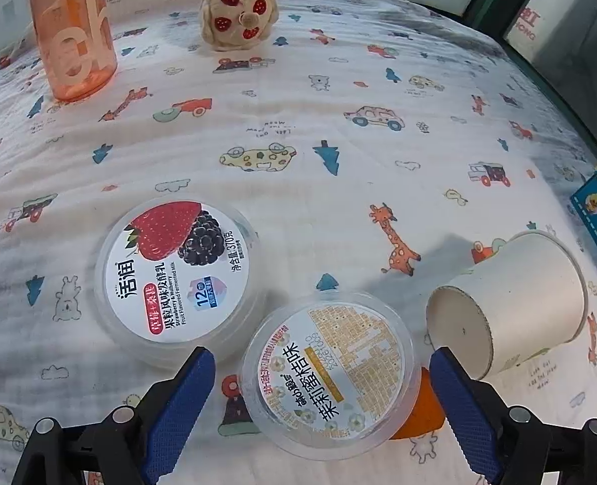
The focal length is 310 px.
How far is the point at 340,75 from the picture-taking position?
0.890ft

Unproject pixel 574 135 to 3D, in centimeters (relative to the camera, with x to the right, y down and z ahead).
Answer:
(48.1, -20.7, 35.9)

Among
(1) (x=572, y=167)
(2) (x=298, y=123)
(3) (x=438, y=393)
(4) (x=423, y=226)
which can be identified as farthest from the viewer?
(1) (x=572, y=167)

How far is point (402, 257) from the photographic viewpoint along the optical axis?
181 mm

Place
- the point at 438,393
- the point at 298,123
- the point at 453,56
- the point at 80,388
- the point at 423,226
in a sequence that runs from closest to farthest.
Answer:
the point at 438,393
the point at 80,388
the point at 423,226
the point at 298,123
the point at 453,56

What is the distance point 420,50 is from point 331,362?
1.409 feet

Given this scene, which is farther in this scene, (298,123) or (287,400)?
(298,123)

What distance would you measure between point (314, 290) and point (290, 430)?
77 mm

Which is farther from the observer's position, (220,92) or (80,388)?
(220,92)

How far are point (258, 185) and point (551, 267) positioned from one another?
0.178 meters

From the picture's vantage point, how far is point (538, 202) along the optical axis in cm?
23.6

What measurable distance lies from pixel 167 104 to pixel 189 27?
0.577 feet

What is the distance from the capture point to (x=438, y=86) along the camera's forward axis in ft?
0.994

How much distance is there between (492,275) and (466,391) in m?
0.072

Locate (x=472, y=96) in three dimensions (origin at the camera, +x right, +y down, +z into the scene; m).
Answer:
(0.212, -0.190, 0.312)

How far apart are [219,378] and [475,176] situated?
246 mm

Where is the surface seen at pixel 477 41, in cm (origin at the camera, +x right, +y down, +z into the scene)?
(33.0, -40.0, 42.7)

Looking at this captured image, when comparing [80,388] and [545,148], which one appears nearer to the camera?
[80,388]

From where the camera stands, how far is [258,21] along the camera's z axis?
0.242m

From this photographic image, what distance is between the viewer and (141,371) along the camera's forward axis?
0.128m

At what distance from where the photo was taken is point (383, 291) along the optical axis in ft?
0.549

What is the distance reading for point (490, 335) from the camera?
10.9cm

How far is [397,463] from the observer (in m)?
0.120
